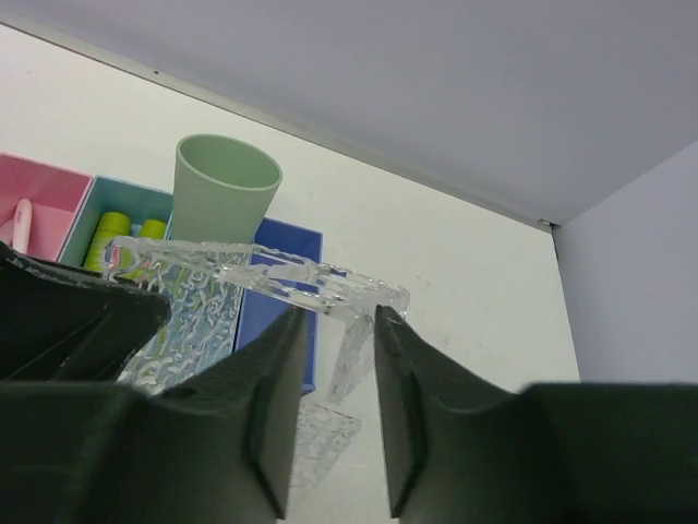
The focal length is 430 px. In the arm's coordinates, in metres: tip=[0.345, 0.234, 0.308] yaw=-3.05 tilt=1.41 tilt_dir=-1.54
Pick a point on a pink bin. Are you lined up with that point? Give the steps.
Pink bin: at (57, 190)
Where the gripper would land if it went straight down: (217, 435)
Offset right in the image ~ -0.183 m
Offset up in the image ~ 0.198 m
Image right, in the arm's axes = (cos(yaw), sin(yaw)) = (cos(-3.05), sin(-3.05)) = (-0.996, -0.091)
Image up, in the arm's axes = (-sin(yaw), cos(yaw)) = (0.091, -0.996)
Move = offset right * image right + offset up * image up = -0.183 * (-0.996, -0.091) + 0.198 * (0.091, -0.996) = (0.200, -0.181) m
New position = tip + move = (0.345, 0.234) + (0.200, -0.181) = (0.545, 0.053) m
Length of the move = sqrt(0.200**2 + (-0.181)**2) = 0.270 m
Lined up (within 0.02 m)? 0.270 >= 0.02, so no
